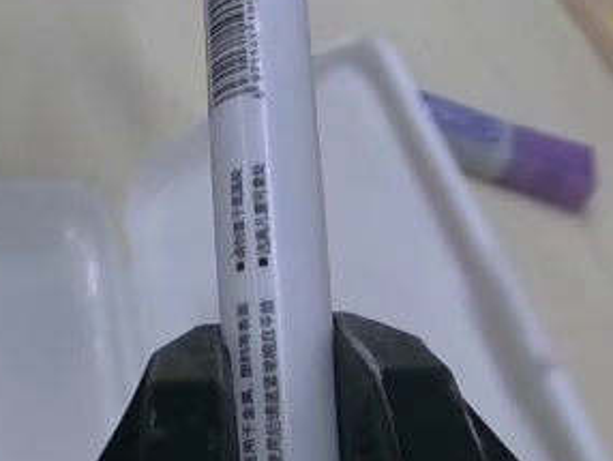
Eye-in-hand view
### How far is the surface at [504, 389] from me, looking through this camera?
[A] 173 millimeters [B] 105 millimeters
[A] 173 millimeters

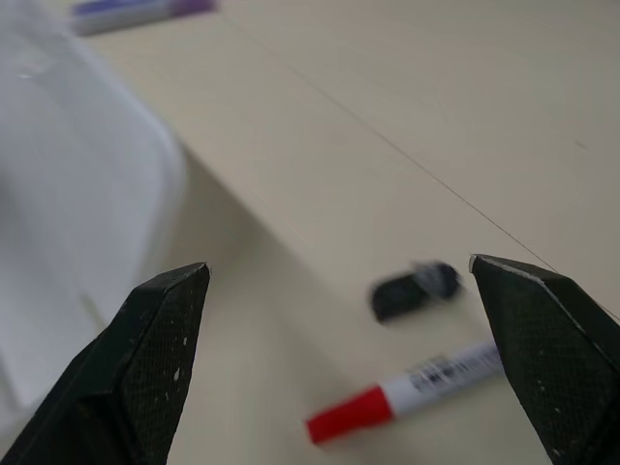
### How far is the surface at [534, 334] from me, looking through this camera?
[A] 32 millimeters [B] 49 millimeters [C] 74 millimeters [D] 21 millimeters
[C] 74 millimeters

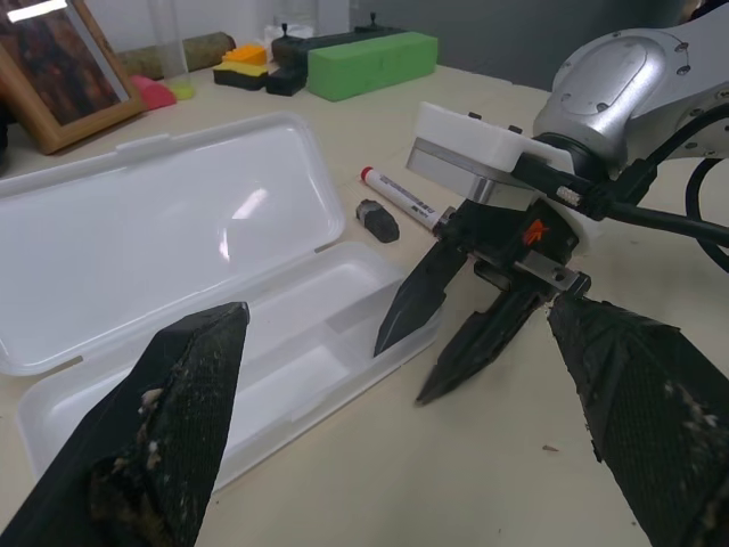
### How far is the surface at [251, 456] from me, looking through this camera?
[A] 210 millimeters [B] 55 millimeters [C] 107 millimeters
[A] 210 millimeters

